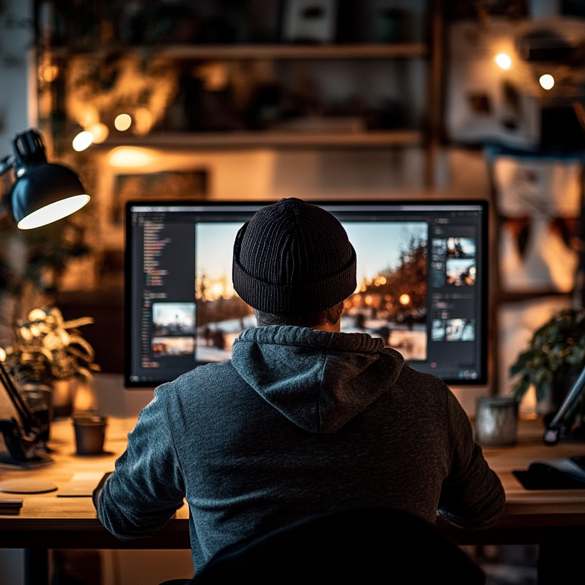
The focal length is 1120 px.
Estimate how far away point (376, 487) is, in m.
1.614
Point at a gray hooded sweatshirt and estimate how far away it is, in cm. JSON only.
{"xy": [296, 443], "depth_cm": 160.8}
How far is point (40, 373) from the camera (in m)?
2.330
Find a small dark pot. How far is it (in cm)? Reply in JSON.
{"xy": [40, 405], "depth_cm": 219.1}
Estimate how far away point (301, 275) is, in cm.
165.4
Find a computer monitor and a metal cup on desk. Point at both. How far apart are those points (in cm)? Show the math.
Computer monitor: at (383, 303), depth ~ 224.0 cm
Metal cup on desk: at (496, 421), depth ~ 224.1 cm
Offset in the image plane ~ 32.7 cm
Depth offset = 224.1 - 224.0 = 0.1 cm
Total distance = sqrt(offset in the image plane**2 + depth offset**2) = sqrt(32.7**2 + 0.1**2) = 32.7 cm
